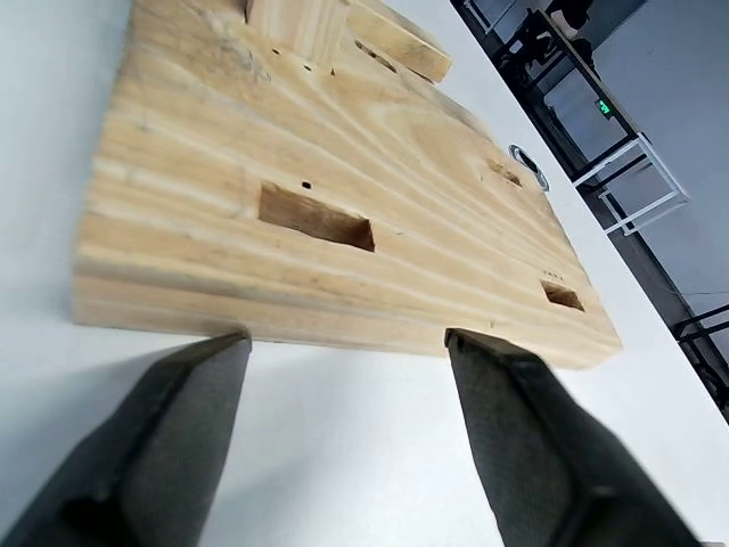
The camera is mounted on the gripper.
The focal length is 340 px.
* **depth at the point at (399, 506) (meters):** 0.109
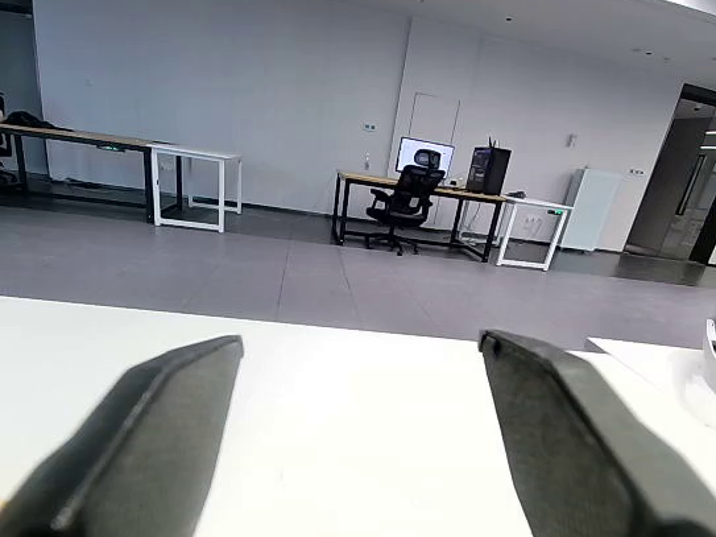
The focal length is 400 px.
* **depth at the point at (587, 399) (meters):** 0.060
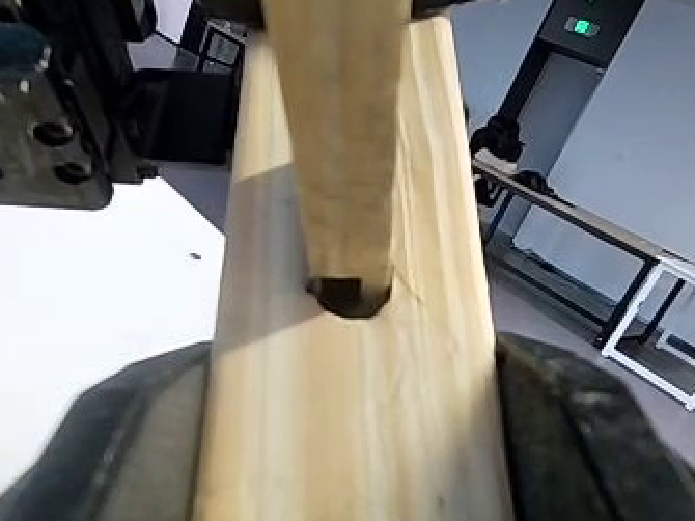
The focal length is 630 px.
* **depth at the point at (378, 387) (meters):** 0.087
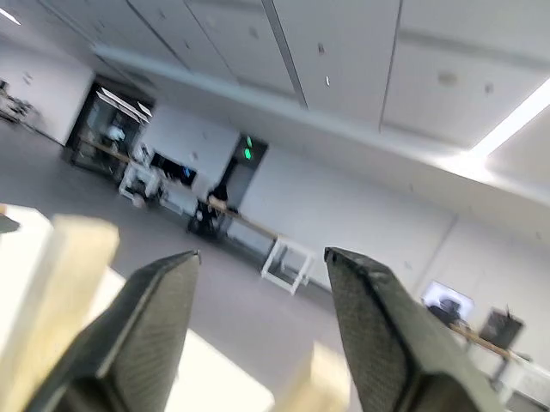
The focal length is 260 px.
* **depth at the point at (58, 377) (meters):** 0.048
